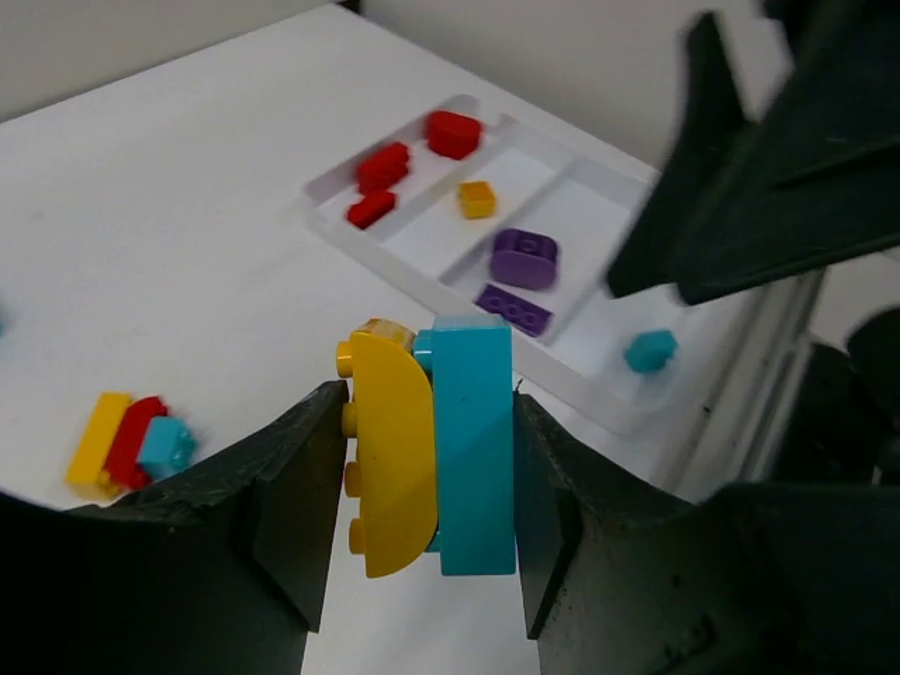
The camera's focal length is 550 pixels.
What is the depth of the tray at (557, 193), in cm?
54.6
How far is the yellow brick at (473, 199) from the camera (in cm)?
53.5
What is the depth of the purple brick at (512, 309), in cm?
47.3
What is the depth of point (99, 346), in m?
0.418
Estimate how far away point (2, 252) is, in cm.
45.8
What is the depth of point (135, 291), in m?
0.453
